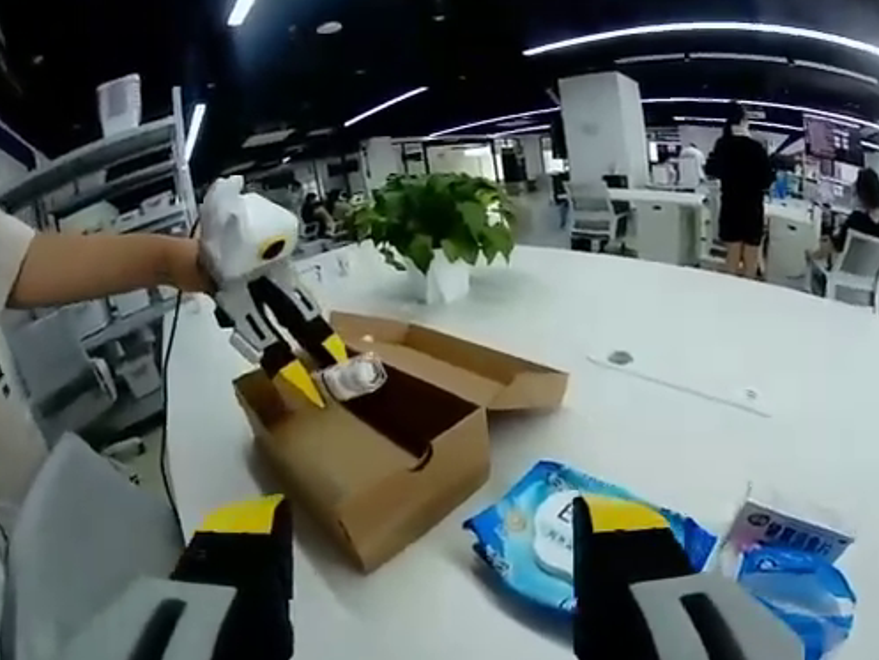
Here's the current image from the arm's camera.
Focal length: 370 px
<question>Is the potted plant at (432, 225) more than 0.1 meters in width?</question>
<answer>yes</answer>
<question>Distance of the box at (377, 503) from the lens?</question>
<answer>around 0.248 meters</answer>
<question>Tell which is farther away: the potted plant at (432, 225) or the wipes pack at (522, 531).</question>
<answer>the potted plant</answer>
